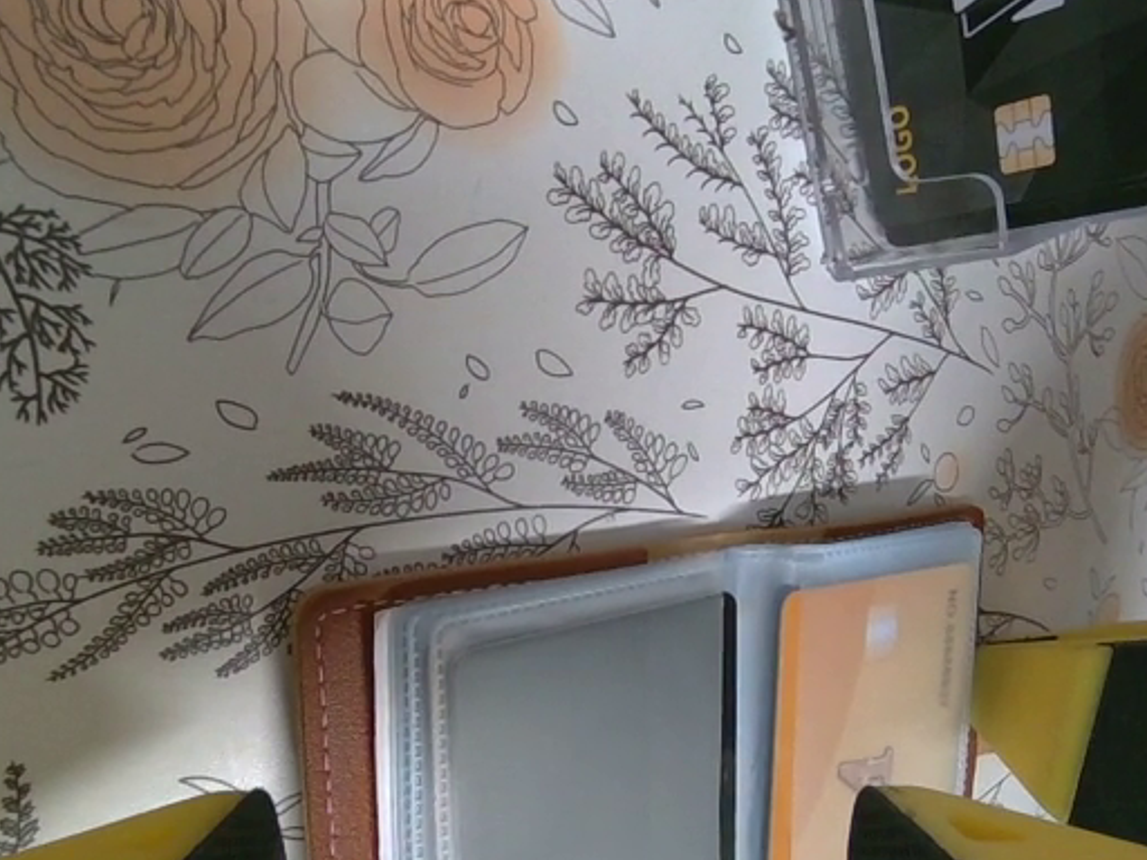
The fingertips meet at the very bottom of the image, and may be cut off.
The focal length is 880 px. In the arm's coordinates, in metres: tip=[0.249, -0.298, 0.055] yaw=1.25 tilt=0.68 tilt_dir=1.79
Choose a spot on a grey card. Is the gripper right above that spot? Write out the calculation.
Grey card: at (588, 726)
Going straight down, the gripper lands at: (436, 743)
Offset right in the image ≈ 0.025 m
Offset up in the image ≈ -0.002 m
Image right, in the arm's axes = (cos(yaw), sin(yaw)) = (cos(1.25), sin(1.25)) = (0.315, 0.949)
Image up, in the arm's axes = (-sin(yaw), cos(yaw)) = (-0.949, 0.315)
Move = offset right × image right + offset up × image up = 0.025 × (0.315, 0.949) + (-0.002) × (-0.949, 0.315) = (0.010, 0.023) m
Goal = tip + move = (0.249, -0.298) + (0.010, 0.023) = (0.259, -0.275) m
Length of the move = √(0.010² + 0.023²) = 0.025 m
Lined up (within 0.02 m)? 0.025 ≥ 0.02, so no
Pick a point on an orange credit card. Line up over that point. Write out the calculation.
Orange credit card: at (877, 652)
Going straight down, the gripper lands at: (436, 743)
Offset right in the image ≈ 0.090 m
Offset up in the image ≈ -0.003 m
Image right, in the arm's axes = (cos(yaw), sin(yaw)) = (cos(1.25), sin(1.25)) = (0.315, 0.949)
Image up, in the arm's axes = (-sin(yaw), cos(yaw)) = (-0.949, 0.315)
Move = offset right × image right + offset up × image up = 0.090 × (0.315, 0.949) + (-0.003) × (-0.949, 0.315) = (0.031, 0.084) m
Goal = tip + move = (0.249, -0.298) + (0.031, 0.084) = (0.280, -0.214) m
Length of the move = √(0.031² + 0.084²) = 0.090 m
Already lined up (within 0.02 m)? 0.090 ≥ 0.02, so no
